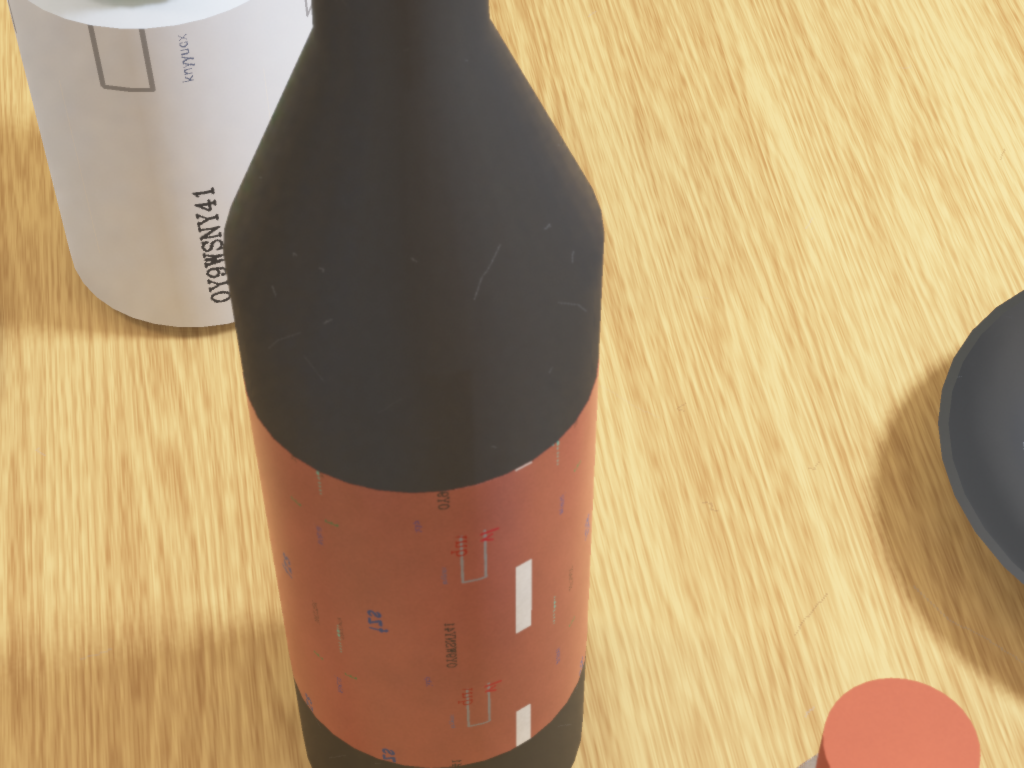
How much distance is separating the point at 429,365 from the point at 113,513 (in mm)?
239

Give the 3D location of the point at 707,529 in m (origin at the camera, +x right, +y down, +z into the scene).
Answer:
(0.057, 0.042, 0.574)

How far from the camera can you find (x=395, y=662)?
17.46 inches

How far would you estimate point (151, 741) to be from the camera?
0.53m

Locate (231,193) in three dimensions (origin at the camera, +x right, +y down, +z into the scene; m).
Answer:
(-0.083, -0.056, 0.580)

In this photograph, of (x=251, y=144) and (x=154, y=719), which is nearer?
(x=154, y=719)

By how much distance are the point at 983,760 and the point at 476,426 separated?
8.47 inches

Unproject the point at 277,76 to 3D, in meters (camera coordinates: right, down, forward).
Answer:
(-0.067, -0.088, 0.562)

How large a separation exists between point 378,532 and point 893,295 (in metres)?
0.28

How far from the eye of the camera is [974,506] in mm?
548

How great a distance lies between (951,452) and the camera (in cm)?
55.6

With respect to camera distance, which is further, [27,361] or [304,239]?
[27,361]

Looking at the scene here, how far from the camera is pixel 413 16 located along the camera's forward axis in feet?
1.09

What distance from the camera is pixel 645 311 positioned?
630mm

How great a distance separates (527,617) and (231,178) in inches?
7.66

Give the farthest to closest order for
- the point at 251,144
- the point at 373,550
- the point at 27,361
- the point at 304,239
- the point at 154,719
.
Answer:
the point at 27,361
the point at 251,144
the point at 154,719
the point at 373,550
the point at 304,239

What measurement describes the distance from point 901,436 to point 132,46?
0.833 feet

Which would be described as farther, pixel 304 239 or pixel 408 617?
pixel 408 617

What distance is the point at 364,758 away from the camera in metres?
0.48

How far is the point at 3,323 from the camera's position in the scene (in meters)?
0.63

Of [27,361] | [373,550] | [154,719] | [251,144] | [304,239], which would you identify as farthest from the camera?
[27,361]

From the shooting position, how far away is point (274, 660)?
54.5 centimetres

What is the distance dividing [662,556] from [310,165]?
0.799ft
